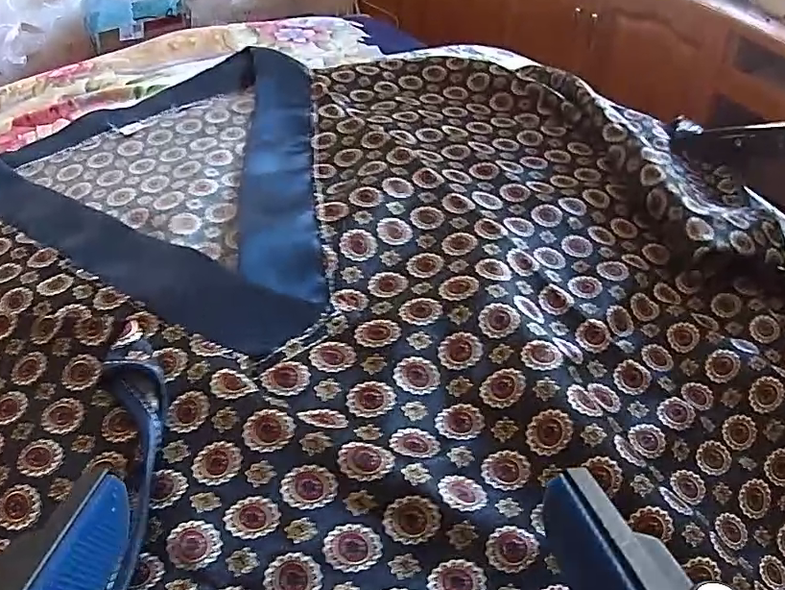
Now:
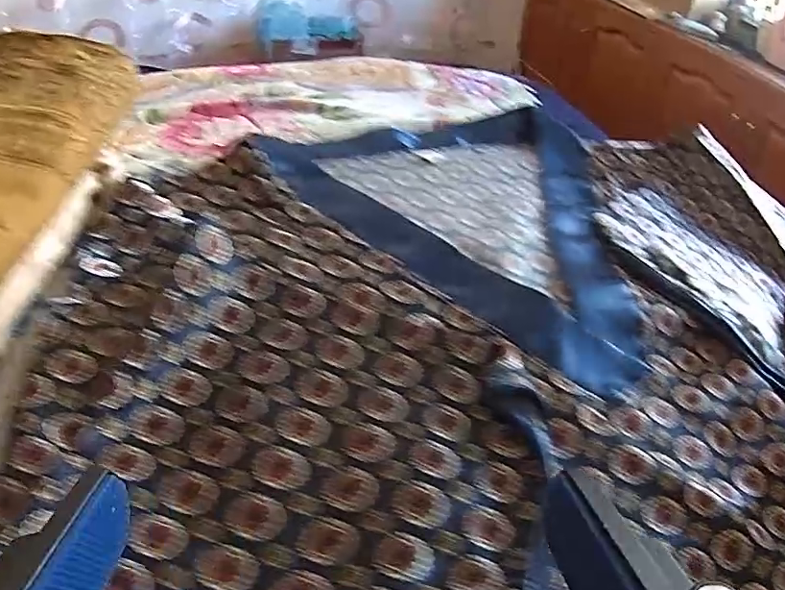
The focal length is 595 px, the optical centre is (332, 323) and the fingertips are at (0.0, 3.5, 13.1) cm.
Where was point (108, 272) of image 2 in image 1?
out of view
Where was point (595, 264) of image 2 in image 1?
[285, 201]
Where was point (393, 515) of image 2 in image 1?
out of view
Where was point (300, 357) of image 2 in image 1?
out of view
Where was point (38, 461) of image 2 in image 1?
out of view
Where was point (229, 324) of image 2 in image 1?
out of view
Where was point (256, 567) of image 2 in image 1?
out of view
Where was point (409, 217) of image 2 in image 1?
[88, 202]
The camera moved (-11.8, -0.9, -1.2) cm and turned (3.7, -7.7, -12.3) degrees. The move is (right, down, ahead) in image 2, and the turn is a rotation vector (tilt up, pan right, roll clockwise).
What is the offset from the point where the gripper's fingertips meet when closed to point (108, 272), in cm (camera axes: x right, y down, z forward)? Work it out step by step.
Match in image 1: out of view, so can't triangulate
Estimated depth ≈ 26.1 cm
Right of the camera ≈ -10.3 cm
Down from the camera ≈ -2.4 cm
Offset = (right, down, depth) - fingertips = (-10.3, -2.4, 26.1) - (0.0, 3.5, 13.1) = (-10.3, -5.9, 13.0) cm
Would closing now pinch that exact spot? no
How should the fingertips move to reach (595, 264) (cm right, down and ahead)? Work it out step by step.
Match in image 1: (285, 201)
Lens distortion: too large to triangulate
Estimated depth ≈ 30.2 cm
Right of the camera ≈ 14.5 cm
Down from the camera ≈ -3.2 cm
Offset = (right, down, depth) - fingertips = (14.5, -3.2, 30.2) - (0.0, 3.5, 13.1) = (14.5, -6.7, 17.1) cm
Would closing now pinch that exact spot? no
